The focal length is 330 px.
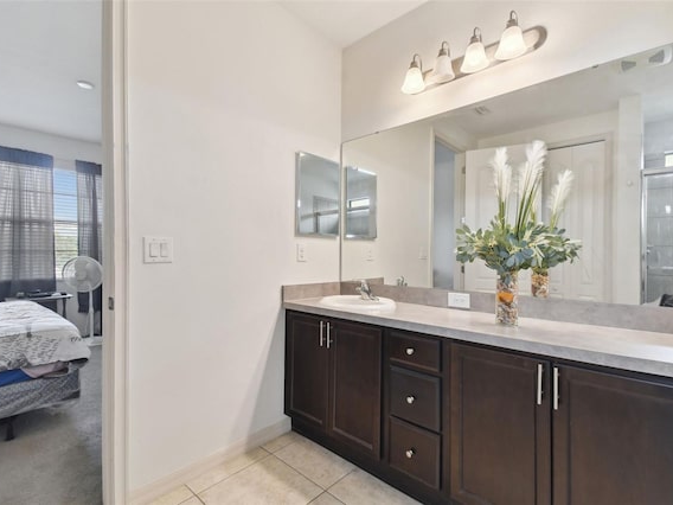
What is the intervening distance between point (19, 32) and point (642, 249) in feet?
12.8

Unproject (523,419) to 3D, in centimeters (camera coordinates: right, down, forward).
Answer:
(68, 61, 119)

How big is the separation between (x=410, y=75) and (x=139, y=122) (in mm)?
1492

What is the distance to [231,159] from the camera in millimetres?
1856

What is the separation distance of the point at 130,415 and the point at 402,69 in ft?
8.00

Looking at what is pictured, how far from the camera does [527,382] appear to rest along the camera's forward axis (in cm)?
118

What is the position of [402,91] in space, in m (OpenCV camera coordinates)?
(0.43, -1.03, 2.12)

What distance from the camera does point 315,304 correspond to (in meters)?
2.01

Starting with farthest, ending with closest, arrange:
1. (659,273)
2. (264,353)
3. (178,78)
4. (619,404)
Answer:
(264,353) → (178,78) → (659,273) → (619,404)

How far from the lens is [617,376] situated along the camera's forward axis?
1019mm

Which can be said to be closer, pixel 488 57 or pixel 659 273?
pixel 659 273

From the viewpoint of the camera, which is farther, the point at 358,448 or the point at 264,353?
the point at 264,353

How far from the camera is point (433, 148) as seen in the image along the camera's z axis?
2.03 m

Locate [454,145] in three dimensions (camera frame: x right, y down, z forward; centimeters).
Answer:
(70, -63, 194)

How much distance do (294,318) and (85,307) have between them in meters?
4.22

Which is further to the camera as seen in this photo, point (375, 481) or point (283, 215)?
point (283, 215)

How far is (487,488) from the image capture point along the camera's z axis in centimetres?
127

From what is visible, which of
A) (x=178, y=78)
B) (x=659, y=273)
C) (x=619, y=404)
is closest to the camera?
(x=619, y=404)

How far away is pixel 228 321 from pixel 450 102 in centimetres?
179

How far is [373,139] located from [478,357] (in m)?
1.62

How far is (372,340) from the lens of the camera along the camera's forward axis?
5.45 feet

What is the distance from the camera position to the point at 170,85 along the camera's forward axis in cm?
162

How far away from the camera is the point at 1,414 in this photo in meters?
2.10
